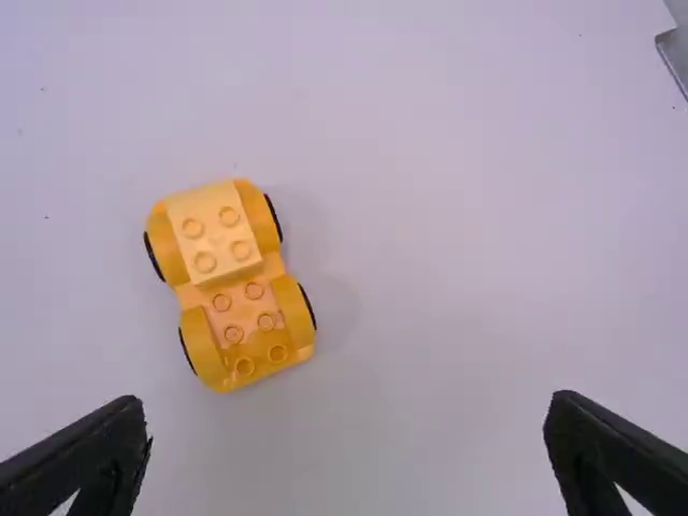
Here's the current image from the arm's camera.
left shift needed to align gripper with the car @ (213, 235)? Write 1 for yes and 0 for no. 1
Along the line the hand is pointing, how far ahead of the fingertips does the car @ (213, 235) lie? About 3.9 inches.
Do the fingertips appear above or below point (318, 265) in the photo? Below.
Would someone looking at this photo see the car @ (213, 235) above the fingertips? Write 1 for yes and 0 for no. 1.
